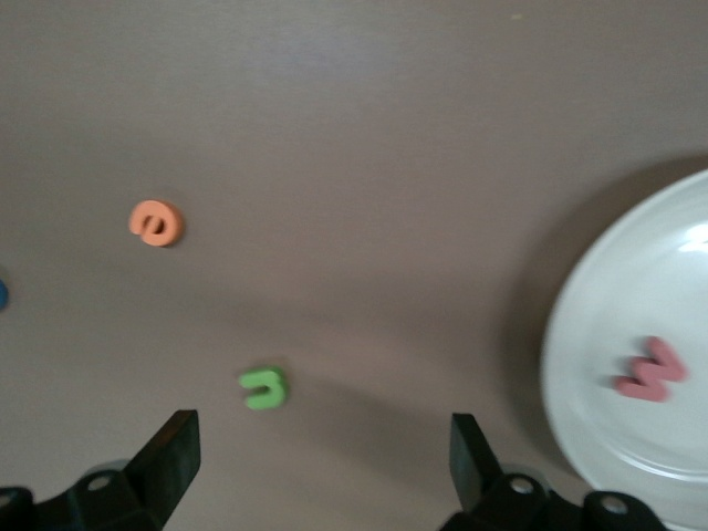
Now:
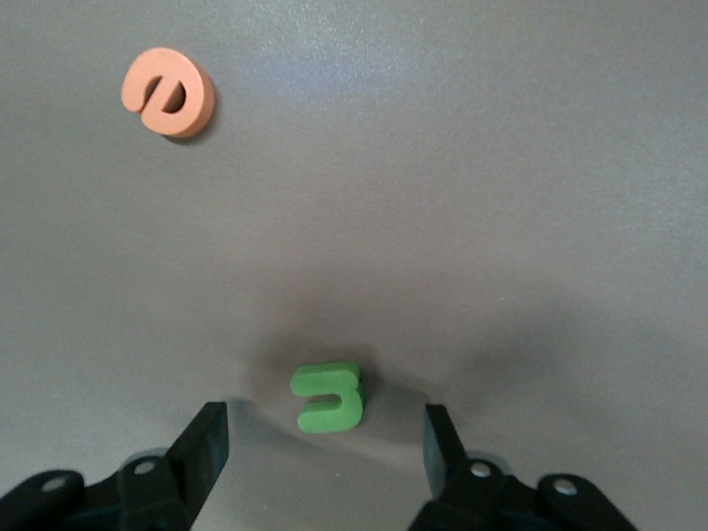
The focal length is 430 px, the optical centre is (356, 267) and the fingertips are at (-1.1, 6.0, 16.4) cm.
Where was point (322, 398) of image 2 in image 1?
[259, 389]
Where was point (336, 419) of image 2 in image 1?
[269, 400]
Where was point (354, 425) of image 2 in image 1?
[281, 403]
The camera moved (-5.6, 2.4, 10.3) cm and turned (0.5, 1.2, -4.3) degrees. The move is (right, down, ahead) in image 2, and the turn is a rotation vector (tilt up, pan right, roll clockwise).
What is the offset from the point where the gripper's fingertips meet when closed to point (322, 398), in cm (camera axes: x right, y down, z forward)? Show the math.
Same point in image 1: (259, 389)
Lens distortion: small
With the camera's turn undone = (259, 389) rotated by (-0.5, -1.2, 4.3) degrees = (240, 386)
Disparity in x = 240 - 322 = -82 px
Pixels from centre = 240 - 356 = -116 px
Depth = (focal length * move right - pixels from centre * move ahead) / disparity = (430 * (-5.6) - (-116) * 10.3) / (-82) = (-2408 - (-1194.8)) / (-82) = -1213.2 / (-82) = 14.8 cm
Right of the camera = (x - centre x) * depth / focal length = (322 - 356) * 14.8 / 430 = -1.2 cm
Down from the camera = (y - centre y) * depth / focal length = (398 - 267) * 14.8 / 430 = 4.5 cm
Offset = (right, down, depth) - fingertips = (-1.2, 4.5, 14.8) - (-1.1, 6.0, 16.4) = (-0.1, -1.5, -1.6) cm
Between the fingers? maybe
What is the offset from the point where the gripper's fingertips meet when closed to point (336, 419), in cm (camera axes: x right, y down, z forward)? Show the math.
Same point in image 1: (269, 400)
Lens distortion: small
With the camera's turn undone = (269, 400) rotated by (-0.5, -1.2, 4.3) degrees = (249, 397)
Disparity in x = 249 - 336 = -87 px
Pixels from centre = 249 - 356 = -107 px
Depth = (focal length * move right - pixels from centre * move ahead) / disparity = (430 * (-5.6) - (-107) * 10.3) / (-87) = (-2408 - (-1102.1)) / (-87) = -1305.9 / (-87) = 15.0 cm
Right of the camera = (x - centre x) * depth / focal length = (336 - 356) * 15.0 / 430 = -0.7 cm
Down from the camera = (y - centre y) * depth / focal length = (419 - 267) * 15.0 / 430 = 5.3 cm
Offset = (right, down, depth) - fingertips = (-0.7, 5.3, 15.0) - (-1.1, 6.0, 16.4) = (0.4, -0.7, -1.4) cm
Between the fingers? yes
